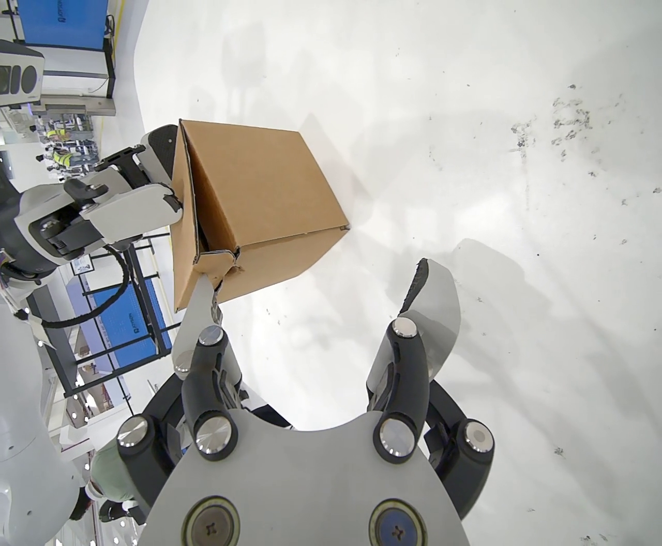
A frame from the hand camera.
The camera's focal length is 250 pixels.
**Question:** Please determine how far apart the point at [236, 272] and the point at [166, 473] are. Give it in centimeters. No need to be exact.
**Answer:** Close to 9 centimeters.

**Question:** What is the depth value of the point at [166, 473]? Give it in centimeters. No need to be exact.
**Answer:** Looks like 6 centimeters.

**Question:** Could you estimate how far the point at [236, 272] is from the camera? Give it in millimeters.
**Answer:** The point at [236, 272] sits about 135 millimeters away.

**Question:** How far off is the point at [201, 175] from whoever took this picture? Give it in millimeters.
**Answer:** The point at [201, 175] sits about 125 millimeters away.

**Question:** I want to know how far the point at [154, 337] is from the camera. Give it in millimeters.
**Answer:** Approximately 1324 millimeters.

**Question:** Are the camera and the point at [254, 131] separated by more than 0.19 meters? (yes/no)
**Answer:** No.

